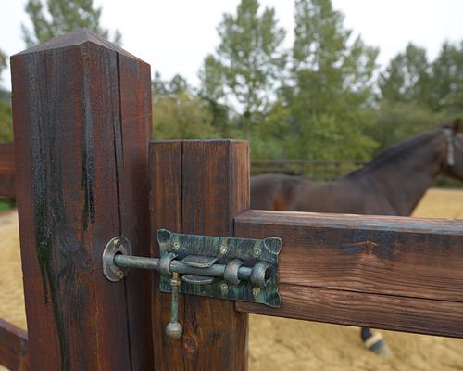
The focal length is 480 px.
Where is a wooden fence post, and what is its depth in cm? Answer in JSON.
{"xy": [83, 199], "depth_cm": 57.6}
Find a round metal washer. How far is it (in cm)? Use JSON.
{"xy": [109, 258], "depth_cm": 59.4}
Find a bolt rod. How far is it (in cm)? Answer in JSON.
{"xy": [177, 267], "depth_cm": 57.1}
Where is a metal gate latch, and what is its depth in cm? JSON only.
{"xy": [203, 268], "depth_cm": 56.3}
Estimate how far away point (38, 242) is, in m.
0.611
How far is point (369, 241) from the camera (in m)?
0.546
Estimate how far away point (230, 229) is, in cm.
58.1
